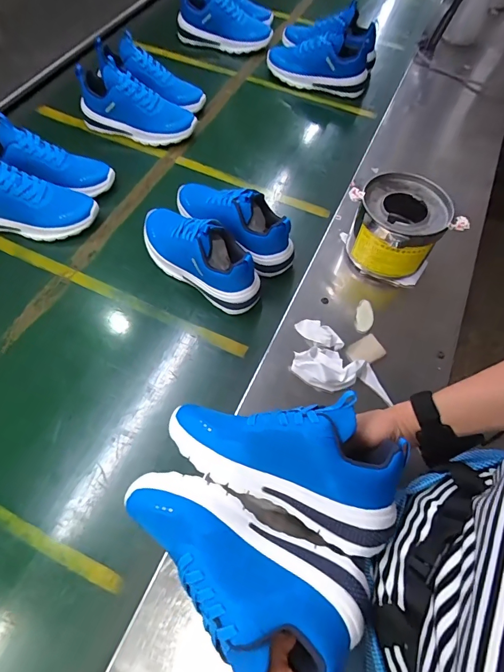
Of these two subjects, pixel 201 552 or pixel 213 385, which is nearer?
pixel 201 552

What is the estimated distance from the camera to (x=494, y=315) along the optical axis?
1600 millimetres

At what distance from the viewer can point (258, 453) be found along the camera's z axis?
394mm

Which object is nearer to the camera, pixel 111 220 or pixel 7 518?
pixel 7 518

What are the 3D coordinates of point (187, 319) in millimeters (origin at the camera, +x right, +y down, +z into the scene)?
(-107, -27, 641)

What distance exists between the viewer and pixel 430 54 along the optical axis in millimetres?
1039

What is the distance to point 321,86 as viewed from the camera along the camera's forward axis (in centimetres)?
94.9

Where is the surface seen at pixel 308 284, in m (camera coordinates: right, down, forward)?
(0.095, -0.086, 0.647)

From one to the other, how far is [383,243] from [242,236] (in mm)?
224

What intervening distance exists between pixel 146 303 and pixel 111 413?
0.617ft

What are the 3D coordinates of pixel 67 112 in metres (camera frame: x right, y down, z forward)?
(-0.408, -0.493, 0.859)

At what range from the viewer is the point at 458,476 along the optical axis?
380 mm

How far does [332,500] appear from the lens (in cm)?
37.7

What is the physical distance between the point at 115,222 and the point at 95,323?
0.225m

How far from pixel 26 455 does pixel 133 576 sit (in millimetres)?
215

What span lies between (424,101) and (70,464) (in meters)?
1.319

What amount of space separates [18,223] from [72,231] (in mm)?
89

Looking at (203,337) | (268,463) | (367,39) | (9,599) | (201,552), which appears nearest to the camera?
(201,552)

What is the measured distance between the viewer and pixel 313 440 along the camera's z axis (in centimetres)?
38.3

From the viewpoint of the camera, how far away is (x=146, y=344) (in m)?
0.620

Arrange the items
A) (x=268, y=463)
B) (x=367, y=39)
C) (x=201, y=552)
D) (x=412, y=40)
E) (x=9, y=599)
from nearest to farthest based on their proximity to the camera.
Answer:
1. (x=201, y=552)
2. (x=268, y=463)
3. (x=9, y=599)
4. (x=367, y=39)
5. (x=412, y=40)

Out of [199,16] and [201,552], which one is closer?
[201,552]

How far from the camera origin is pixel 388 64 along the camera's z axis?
1.133 metres
